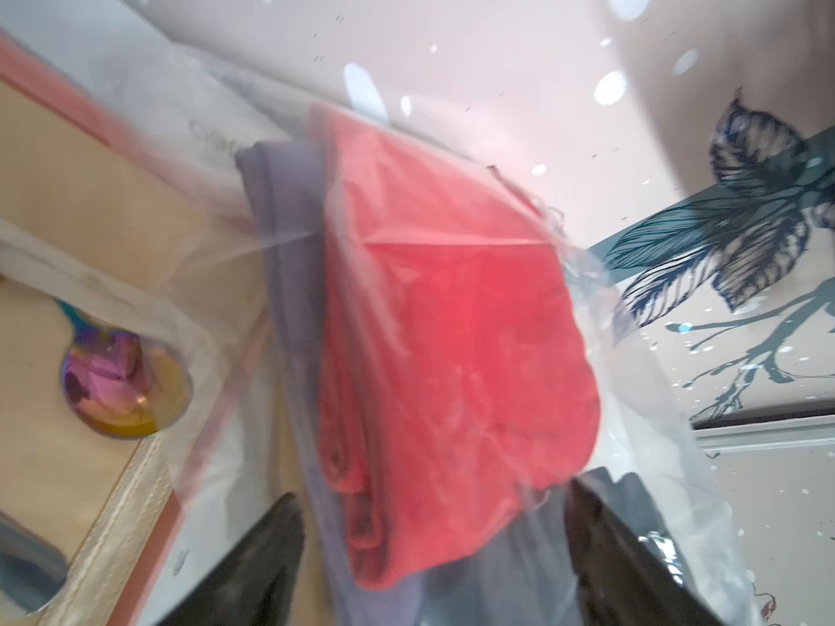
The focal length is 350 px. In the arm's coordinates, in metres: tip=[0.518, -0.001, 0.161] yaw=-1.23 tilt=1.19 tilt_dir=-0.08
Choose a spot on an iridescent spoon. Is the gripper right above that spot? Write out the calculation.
Iridescent spoon: at (120, 389)
Where the gripper would land: (238, 517)
Gap right in the picture ≈ -0.067 m
Gap up in the picture ≈ 0.043 m
Picture right, in the arm's axes = (cos(yaw), sin(yaw)) = (cos(-1.23), sin(-1.23)) = (0.334, -0.942)
Picture up, in the arm's axes = (-sin(yaw), cos(yaw)) = (0.942, 0.334)
Move = gap right × picture right + gap up × picture up = -0.067 × (0.334, -0.942) + 0.043 × (0.942, 0.334) = (0.018, 0.077) m
New position = tip + move = (0.518, -0.001) + (0.018, 0.077) = (0.536, 0.076) m
Length of the move = √(0.018² + 0.077²) = 0.079 m
Lined up (within 0.02 m)? 0.079 ≥ 0.02, so no
